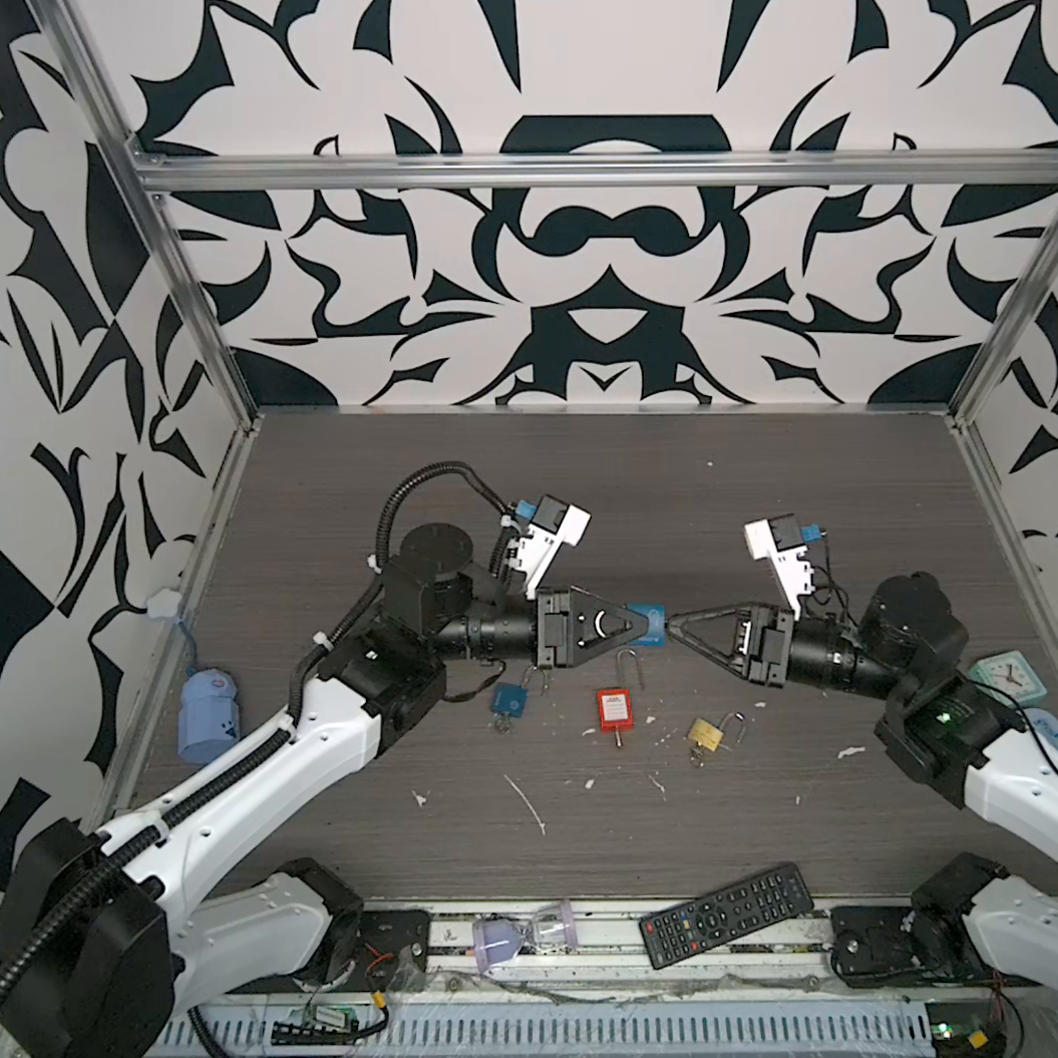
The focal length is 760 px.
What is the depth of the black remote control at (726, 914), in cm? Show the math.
Endpoints: (642, 947), (810, 882)
Real size ≈ 18.2 cm
Size in pixels = sqrt((810 - 642)^2 + (947 - 882)^2) = 180 px
Depth = focal length * real size / size in pixels = 760 * 18.2 / 180 = 76.8 cm
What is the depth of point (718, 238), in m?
1.061
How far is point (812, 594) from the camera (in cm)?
66.3
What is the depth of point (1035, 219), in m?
1.036
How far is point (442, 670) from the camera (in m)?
0.601
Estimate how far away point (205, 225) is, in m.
1.024
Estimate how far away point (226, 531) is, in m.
1.139
